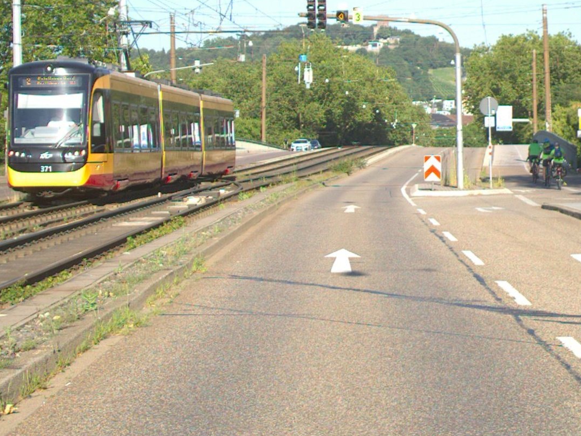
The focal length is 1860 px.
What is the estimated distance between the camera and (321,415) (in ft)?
34.4

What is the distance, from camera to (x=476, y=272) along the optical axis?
2184cm

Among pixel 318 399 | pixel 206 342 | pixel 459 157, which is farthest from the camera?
pixel 459 157

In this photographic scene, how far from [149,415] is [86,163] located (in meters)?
35.0

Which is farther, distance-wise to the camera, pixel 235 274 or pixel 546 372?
pixel 235 274

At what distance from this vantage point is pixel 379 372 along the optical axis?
488 inches

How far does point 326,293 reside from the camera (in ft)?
62.4

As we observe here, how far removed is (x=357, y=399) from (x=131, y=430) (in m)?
1.68

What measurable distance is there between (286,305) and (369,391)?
6.33 metres

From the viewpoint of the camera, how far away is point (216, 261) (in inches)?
895

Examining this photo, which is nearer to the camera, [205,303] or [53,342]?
[53,342]

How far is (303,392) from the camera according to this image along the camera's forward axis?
11.4m

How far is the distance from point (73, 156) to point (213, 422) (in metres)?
35.6

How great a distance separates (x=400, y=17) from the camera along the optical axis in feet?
191

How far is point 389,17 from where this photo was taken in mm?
58049

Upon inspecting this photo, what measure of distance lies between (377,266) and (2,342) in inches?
401

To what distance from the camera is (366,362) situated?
13.1 meters

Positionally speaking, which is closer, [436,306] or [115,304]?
[115,304]

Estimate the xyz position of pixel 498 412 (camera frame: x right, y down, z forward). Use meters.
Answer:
(1.19, 1.11, 10.62)

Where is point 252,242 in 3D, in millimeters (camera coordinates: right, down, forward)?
(-579, 372, 28006)

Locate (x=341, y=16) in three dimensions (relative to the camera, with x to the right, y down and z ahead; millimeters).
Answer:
(1600, -6238, 57779)

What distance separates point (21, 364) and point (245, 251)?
1472cm

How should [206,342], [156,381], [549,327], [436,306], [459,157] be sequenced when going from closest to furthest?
[156,381]
[206,342]
[549,327]
[436,306]
[459,157]
